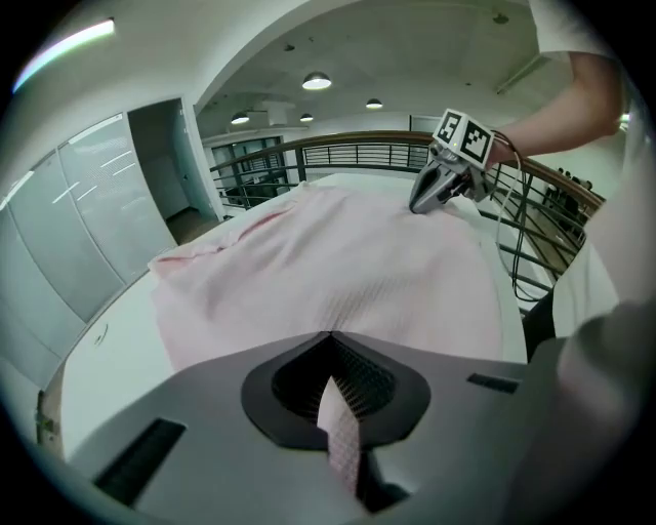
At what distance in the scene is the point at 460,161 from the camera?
17.9cm

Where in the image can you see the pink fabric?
(337, 432)

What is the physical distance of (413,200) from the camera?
0.274 meters

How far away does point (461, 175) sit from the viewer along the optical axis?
0.623ft

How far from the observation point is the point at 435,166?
0.767 ft

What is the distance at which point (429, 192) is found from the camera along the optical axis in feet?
0.793

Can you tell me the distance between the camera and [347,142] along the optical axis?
2.327ft
